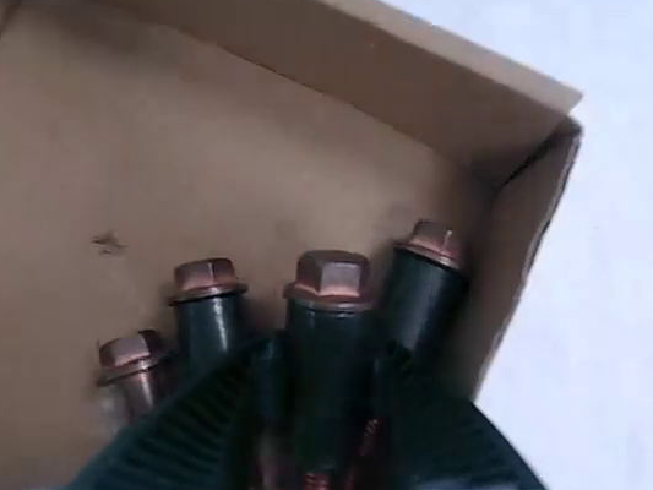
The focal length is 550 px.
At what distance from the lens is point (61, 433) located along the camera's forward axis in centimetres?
14.8

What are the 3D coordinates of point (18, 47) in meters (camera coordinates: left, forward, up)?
(0.093, 0.169, 0.060)

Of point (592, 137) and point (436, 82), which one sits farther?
point (592, 137)

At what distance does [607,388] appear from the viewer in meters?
0.146

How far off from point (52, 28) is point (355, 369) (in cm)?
13.9

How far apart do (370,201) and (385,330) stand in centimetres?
3.9

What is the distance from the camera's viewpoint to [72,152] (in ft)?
0.533

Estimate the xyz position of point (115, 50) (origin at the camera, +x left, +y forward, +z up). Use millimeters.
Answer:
(63, 167, 58)

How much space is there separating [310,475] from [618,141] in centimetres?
12.3

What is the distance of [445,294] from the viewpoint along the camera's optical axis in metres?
0.136

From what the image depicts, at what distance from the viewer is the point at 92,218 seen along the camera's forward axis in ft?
0.521

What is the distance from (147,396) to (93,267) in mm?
42

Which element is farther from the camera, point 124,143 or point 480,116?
point 124,143

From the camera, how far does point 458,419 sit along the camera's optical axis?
9.7 centimetres

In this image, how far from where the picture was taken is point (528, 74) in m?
0.116

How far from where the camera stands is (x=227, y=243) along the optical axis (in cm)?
15.6

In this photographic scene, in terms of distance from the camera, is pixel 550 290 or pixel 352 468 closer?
pixel 352 468
